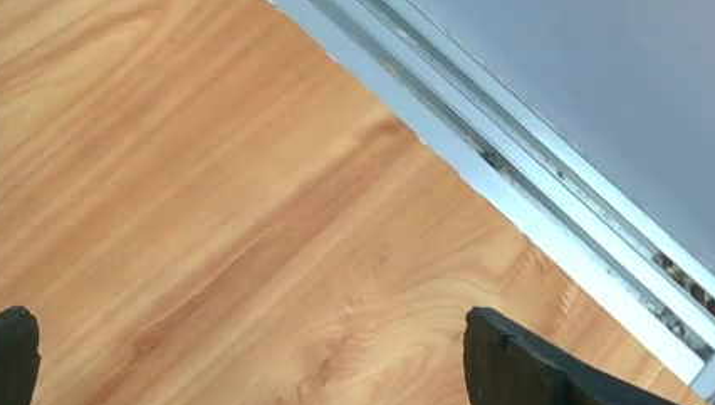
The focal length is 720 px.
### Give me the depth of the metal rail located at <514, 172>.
35.0 centimeters.

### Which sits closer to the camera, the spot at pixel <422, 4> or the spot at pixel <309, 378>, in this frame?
The spot at pixel <309, 378>.

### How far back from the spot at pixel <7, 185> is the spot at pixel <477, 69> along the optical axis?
10.2 centimeters.

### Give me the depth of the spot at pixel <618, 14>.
31.7 centimeters.

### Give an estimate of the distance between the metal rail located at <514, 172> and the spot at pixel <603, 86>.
5.6 centimeters.

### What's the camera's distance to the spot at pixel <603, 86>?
35.0 centimeters.

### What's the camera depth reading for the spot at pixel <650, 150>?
35.6 centimeters.

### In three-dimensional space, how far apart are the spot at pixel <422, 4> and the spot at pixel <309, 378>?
21.6 centimeters.

